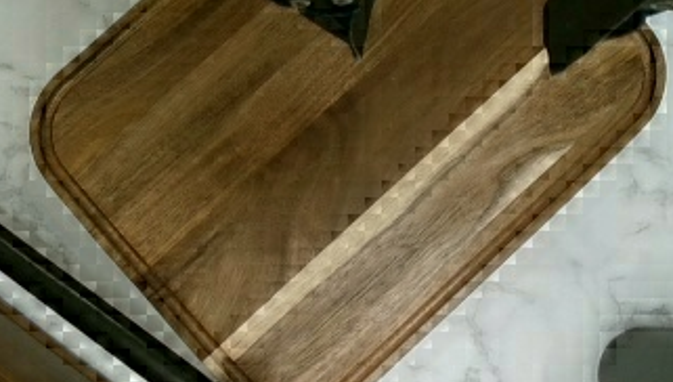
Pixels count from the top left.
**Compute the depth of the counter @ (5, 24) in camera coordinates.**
47.3 centimetres

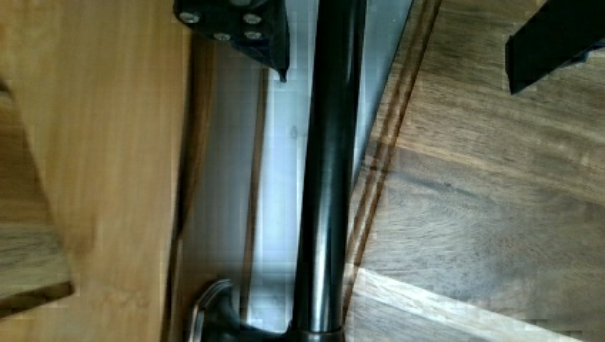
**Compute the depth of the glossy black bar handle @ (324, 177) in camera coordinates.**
18.8 centimetres

